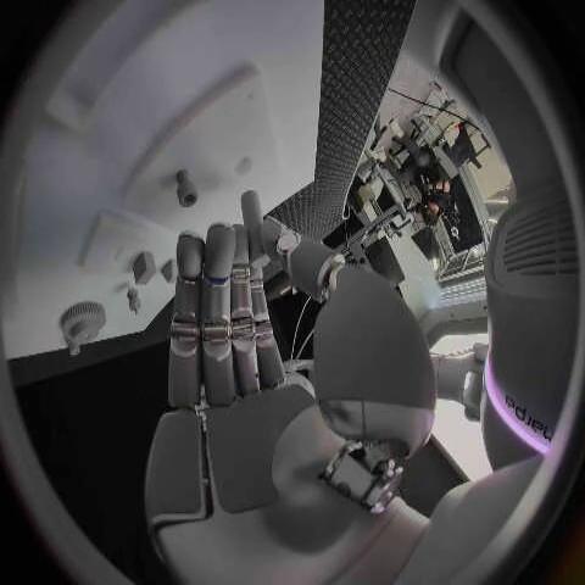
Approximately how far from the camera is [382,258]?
1.050 meters

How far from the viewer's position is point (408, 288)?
286.0 cm

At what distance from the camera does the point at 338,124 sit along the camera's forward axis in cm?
14.1

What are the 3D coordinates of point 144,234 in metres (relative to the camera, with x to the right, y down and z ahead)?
(-0.127, -0.040, 0.107)

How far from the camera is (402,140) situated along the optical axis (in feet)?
4.746

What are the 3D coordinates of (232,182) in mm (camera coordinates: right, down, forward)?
(-52, -80, 131)

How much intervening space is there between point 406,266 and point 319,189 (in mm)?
3360

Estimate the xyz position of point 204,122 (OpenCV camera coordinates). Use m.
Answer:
(-0.052, -0.083, 0.071)

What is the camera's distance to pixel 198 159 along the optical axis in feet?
0.294

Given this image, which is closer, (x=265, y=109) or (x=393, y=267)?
(x=265, y=109)

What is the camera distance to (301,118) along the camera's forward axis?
112 mm

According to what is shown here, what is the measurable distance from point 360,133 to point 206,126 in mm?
199

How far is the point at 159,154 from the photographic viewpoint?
0.068 meters

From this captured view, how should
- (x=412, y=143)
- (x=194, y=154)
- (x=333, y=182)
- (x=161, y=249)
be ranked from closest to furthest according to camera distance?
(x=194, y=154) < (x=161, y=249) < (x=333, y=182) < (x=412, y=143)

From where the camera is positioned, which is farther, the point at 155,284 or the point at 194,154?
the point at 155,284

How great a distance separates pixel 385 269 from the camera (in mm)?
1034

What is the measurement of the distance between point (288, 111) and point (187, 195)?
0.306 feet

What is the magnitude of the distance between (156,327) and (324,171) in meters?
0.419

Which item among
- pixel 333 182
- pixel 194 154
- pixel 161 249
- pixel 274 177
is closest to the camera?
pixel 194 154

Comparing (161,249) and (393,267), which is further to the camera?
(393,267)

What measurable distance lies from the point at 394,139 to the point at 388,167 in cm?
33.3

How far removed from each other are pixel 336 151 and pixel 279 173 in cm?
9.2

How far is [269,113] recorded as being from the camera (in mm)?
94
